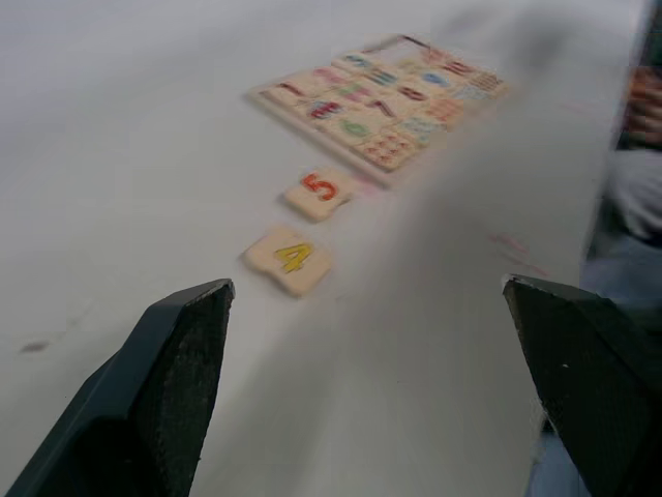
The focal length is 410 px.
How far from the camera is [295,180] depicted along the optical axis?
9.12 inches

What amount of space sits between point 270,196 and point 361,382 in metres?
0.111

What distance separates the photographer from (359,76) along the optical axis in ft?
1.029

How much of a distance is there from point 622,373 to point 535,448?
0.373 ft

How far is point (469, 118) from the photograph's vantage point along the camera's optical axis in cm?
30.3

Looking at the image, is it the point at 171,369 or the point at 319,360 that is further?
the point at 319,360

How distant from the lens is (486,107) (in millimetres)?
319

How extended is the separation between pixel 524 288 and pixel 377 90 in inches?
9.60

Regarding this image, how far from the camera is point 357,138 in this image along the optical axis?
0.856 feet

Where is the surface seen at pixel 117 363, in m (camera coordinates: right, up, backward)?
(-0.033, -0.018, -0.062)

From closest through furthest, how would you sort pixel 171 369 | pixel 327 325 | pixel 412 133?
pixel 171 369, pixel 327 325, pixel 412 133

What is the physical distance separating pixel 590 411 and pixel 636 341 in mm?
15

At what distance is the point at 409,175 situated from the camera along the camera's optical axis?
0.250 metres

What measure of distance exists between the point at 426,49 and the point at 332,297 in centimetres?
29.4

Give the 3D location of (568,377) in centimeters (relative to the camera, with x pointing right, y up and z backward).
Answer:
(4.5, -2.5, -7.7)

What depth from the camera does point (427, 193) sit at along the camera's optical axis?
24.3 cm

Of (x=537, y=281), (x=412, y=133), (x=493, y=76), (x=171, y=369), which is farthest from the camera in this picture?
(x=493, y=76)

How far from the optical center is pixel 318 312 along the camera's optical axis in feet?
0.584

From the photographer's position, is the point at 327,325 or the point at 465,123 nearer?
the point at 327,325

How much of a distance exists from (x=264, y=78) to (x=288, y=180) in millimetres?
111

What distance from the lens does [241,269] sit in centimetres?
18.7

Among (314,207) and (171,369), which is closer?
(171,369)

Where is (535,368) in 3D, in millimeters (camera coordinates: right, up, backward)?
(45, -27, -90)
